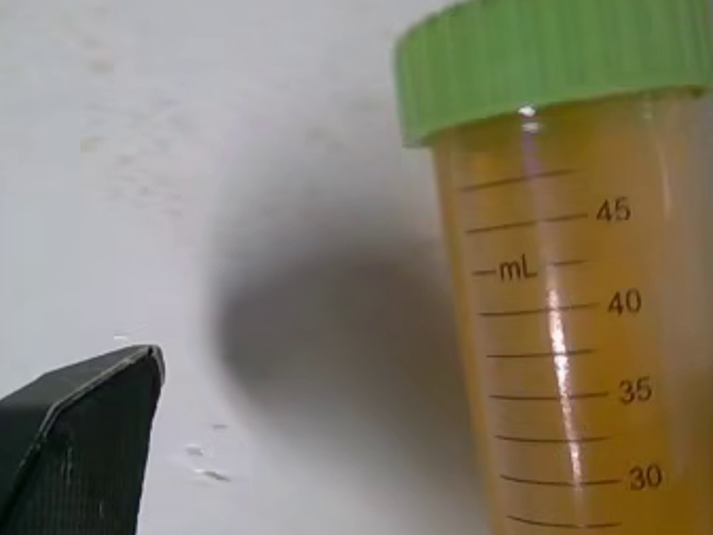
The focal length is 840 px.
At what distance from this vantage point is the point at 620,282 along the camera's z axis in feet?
0.280

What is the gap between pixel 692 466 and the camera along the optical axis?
0.088 metres

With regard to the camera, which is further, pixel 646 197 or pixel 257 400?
pixel 257 400

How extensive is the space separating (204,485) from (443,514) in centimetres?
3.5

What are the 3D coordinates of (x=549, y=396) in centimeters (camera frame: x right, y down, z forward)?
(2.1, 1.4, 8.8)

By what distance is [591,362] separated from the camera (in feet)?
0.281

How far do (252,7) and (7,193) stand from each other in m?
0.044

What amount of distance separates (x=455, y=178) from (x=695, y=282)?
0.093 feet

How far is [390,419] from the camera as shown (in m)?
0.115

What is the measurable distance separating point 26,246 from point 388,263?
5.2 centimetres

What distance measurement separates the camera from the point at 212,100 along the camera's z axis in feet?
0.379

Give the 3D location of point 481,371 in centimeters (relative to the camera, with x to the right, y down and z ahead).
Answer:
(1.4, 1.2, 9.4)

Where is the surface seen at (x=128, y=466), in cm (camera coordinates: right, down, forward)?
(-2.4, 2.1, 8.7)

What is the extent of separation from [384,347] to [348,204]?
20mm

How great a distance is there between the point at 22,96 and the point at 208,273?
0.036 metres

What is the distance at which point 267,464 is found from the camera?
0.118 meters

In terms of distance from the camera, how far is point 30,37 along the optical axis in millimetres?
118

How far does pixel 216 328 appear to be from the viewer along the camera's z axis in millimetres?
118

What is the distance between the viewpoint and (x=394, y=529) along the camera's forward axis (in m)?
0.117

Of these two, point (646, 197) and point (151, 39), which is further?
point (151, 39)

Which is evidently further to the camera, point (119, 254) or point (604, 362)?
point (119, 254)
